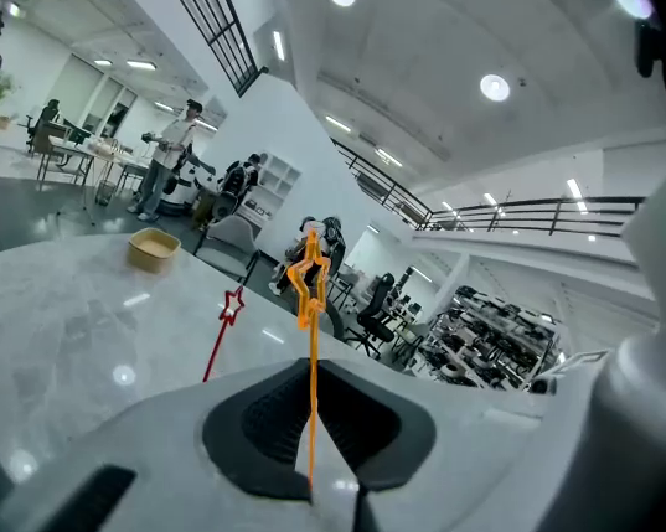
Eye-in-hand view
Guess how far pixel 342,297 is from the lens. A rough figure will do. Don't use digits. twelve feet
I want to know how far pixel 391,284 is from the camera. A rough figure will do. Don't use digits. nine feet
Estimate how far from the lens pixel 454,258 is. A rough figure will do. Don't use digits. thirteen feet
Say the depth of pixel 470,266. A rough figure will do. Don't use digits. eleven feet
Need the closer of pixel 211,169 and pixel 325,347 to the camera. pixel 325,347
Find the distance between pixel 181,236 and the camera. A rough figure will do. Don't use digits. seven feet
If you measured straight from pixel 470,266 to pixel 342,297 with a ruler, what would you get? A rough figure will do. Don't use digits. nine feet
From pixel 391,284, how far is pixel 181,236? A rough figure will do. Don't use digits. ten feet
